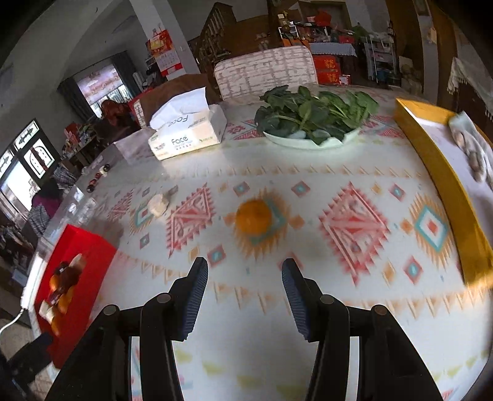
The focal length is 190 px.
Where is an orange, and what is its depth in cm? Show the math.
Pixel: (254, 216)
Opposite edges: (235, 217), (271, 217)
Span in pixels = 271 - 235 = 36 px
Actual span ≈ 3.0 cm
Distance from the camera = focal length × actual span / span in pixels = 190 × 3.0 / 36 = 15.8 cm
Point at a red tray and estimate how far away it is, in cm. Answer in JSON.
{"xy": [96, 262], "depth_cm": 18.9}
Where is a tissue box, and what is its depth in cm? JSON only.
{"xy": [194, 131], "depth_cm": 28.6}
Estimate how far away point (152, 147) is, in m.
0.314
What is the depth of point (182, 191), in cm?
25.5
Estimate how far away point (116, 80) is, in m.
3.570
